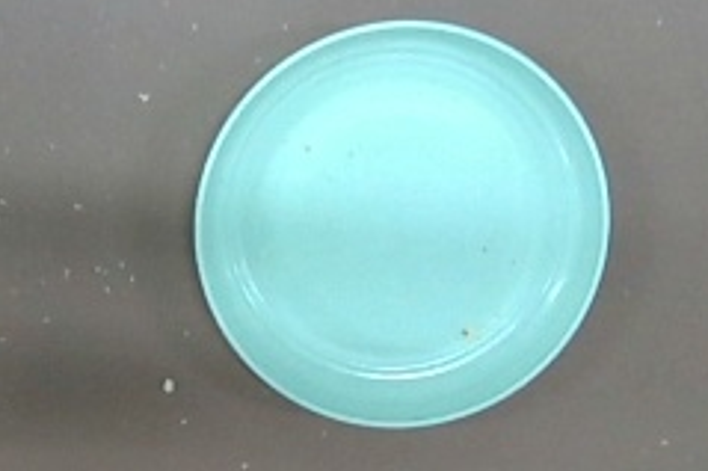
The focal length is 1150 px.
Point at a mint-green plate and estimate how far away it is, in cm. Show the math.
Pixel: (401, 205)
Opposite edges: (196, 223), (608, 223)
Span in pixels = 608 - 196 = 412 px
Real span: about 19.8 cm
Depth = focal length * real span / span in pixels = 1150 * 19.8 / 412 = 55.3 cm
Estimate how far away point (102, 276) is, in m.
0.57
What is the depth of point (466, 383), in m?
0.57
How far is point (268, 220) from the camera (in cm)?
56.2
